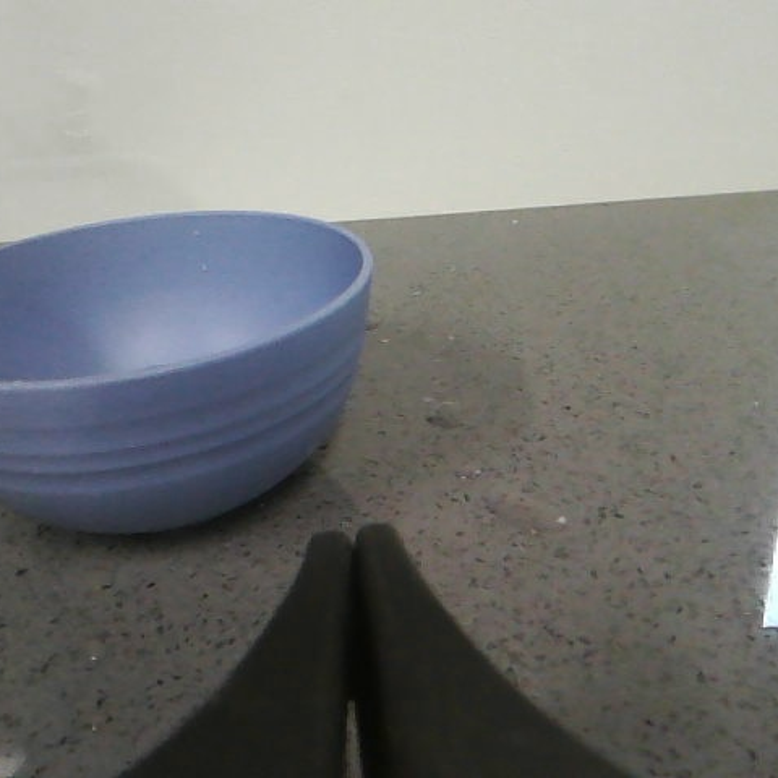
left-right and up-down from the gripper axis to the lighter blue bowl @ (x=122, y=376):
Left by 5.4 cm, up by 0.6 cm.
